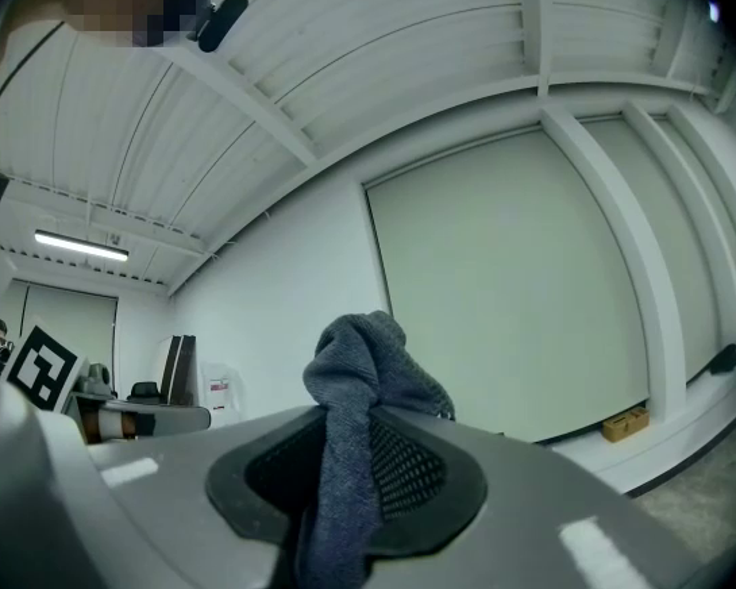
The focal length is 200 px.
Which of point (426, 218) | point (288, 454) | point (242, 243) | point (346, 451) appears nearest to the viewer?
point (288, 454)

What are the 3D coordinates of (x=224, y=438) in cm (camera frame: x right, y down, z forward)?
(-5.3, 5.3, 5.4)

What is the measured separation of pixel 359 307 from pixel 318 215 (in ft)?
2.698

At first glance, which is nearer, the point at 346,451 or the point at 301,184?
the point at 346,451

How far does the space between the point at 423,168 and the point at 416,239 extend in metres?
0.584

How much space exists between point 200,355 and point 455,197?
3.021 metres

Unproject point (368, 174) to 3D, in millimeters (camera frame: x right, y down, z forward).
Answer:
(9, -917, 1454)

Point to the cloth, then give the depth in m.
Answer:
(368,370), 0.098 m

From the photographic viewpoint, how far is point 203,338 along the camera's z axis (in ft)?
6.460

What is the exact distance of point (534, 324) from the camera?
929 millimetres

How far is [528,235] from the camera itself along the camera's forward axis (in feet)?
3.302

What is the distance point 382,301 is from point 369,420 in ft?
3.626

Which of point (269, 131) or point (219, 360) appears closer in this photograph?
point (269, 131)

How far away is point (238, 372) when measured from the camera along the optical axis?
1586 millimetres

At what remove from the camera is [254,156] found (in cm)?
132.6

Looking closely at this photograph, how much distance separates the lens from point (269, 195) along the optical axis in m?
1.590

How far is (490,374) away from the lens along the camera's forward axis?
984 mm

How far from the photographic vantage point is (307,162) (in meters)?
1.352
